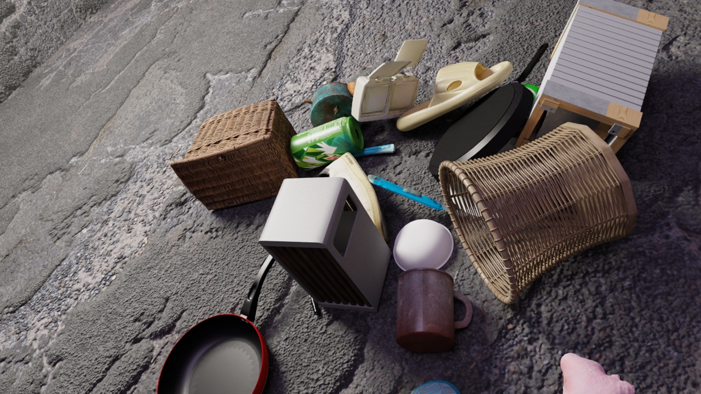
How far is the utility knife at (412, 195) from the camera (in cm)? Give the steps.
Edges: (367, 176), (447, 209)
Physical size across the view ≈ 15.7 cm
Apparent size = √((447 - 367)² + (209 - 176)²) = 87 px
Focal length ≈ 500 px
Depth = focal length · physical size / apparent size = 500 · 15.7 / 87 = 90.2 cm
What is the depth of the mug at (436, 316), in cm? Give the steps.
Edges: (432, 269), (432, 352)
Physical size across the view ≈ 12.9 cm
Apparent size = 352 - 269 = 83 px
Depth = focal length · physical size / apparent size = 500 · 12.9 / 83 = 77.7 cm
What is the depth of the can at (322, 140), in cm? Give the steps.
Edges: (292, 156), (360, 129)
Physical size across the view ≈ 16.0 cm
Apparent size = √((360 - 292)² + (156 - 129)²) = 73 px
Depth = focal length · physical size / apparent size = 500 · 16.0 / 73 = 109.6 cm
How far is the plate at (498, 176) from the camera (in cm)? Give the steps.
Edges: (442, 191), (555, 162)
Physical size across the view ≈ 21.5 cm
Apparent size = √((555 - 442)² + (191 - 162)²) = 117 px
Depth = focal length · physical size / apparent size = 500 · 21.5 / 117 = 91.9 cm
